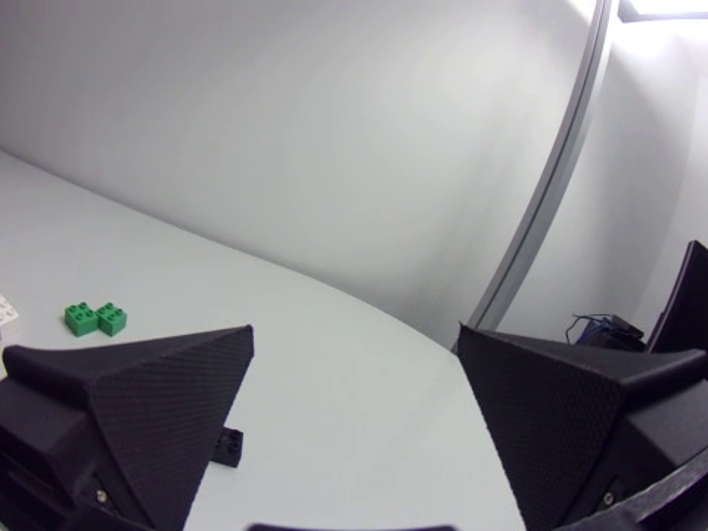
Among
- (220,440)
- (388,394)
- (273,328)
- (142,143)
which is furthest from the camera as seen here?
(142,143)

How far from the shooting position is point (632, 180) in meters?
0.994

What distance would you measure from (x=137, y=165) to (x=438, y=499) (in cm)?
84.7

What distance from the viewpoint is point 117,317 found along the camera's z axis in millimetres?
311

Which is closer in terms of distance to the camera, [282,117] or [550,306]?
[282,117]

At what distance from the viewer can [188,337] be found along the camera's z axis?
0.081 meters

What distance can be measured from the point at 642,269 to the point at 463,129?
1259 mm

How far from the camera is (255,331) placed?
47.8 centimetres

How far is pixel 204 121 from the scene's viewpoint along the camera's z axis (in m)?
0.652

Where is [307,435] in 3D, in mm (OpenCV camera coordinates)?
(-50, 184, 327)

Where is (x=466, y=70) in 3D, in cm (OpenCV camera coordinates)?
(29.3, -50.6, 73.2)

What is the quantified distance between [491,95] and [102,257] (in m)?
0.961

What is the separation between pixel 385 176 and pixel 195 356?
30.15 inches

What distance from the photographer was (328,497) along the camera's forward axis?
0.255 meters

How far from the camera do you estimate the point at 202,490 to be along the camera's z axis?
0.674 feet

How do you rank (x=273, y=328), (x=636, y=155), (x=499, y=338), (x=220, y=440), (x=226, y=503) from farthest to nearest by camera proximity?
(x=636, y=155) → (x=273, y=328) → (x=220, y=440) → (x=226, y=503) → (x=499, y=338)

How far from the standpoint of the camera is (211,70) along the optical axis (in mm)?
611

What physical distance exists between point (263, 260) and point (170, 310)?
36.7 cm

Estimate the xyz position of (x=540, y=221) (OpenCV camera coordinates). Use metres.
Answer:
(0.409, -0.092, 0.653)

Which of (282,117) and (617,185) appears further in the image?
(617,185)

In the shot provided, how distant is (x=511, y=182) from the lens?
87.5 cm

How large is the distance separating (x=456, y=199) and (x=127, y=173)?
84.1 cm

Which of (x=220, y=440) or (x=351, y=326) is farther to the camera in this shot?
(x=351, y=326)
